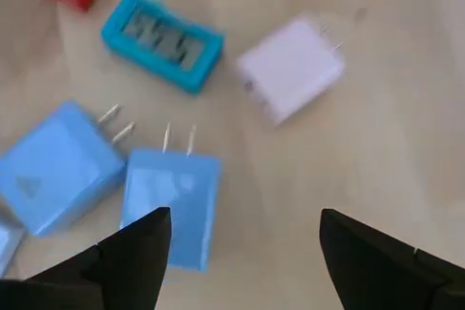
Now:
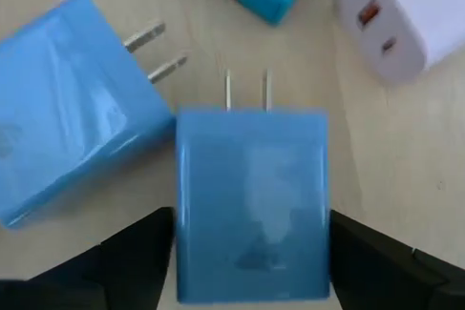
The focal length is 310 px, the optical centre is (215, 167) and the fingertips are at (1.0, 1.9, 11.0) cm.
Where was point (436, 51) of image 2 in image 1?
[286, 108]
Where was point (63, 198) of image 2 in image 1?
[67, 217]
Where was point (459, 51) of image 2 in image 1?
[313, 102]
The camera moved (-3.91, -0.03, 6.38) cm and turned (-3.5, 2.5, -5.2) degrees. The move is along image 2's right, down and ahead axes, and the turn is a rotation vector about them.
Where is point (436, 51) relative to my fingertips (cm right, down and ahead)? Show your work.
Same point in image 1: (286, 108)
Lens distortion: small
With the camera's turn undone = (286, 108) rotated by (3.5, -2.5, 5.2) degrees = (279, 95)
Parallax in x = 279 - 436 = -157 px
Pixels from centre = 279 - 215 = 64 px
Depth = (focal length × move right - pixels from centre × move ahead) / parallax = (310 × (-3.91) - 64 × 6.38) / (-157) = (-1212.1 - 408.32) / (-157) = -1620.42 / (-157) = 10.3 cm
Right of the camera = (x - centre x) × depth / focal length = (436 - 215) × 10.3 / 310 = 7.3 cm
Down from the camera = (y - centre y) × depth / focal length = (51 - 167) × 10.3 / 310 = -3.9 cm
Offset = (right, down, depth) - fingertips = (7.3, -3.9, 10.3) - (1.0, 1.9, 11.0) = (6.3, -5.8, -0.7) cm
Between the fingers? no
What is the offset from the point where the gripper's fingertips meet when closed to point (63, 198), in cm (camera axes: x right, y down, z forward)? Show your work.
Same point in image 1: (67, 217)
Lens distortion: small
With the camera's turn undone = (67, 217) rotated by (3.5, -2.5, 5.2) degrees = (48, 184)
Parallax in x = 48 - 63 = -15 px
Pixels from centre = 48 - 215 = -167 px
Depth = (focal length × move right - pixels from centre × move ahead) / parallax = (310 × (-3.91) - (-167) × 6.38) / (-15) = (-1212.1 - (-1065.46)) / (-15) = -146.64 / (-15) = 9.8 cm
Right of the camera = (x - centre x) × depth / focal length = (63 - 215) × 9.8 / 310 = -4.8 cm
Down from the camera = (y - centre y) × depth / focal length = (198 - 167) × 9.8 / 310 = 1.0 cm
Offset = (right, down, depth) - fingertips = (-4.8, 1.0, 9.8) - (1.0, 1.9, 11.0) = (-5.8, -0.9, -1.2) cm
Between the fingers? no
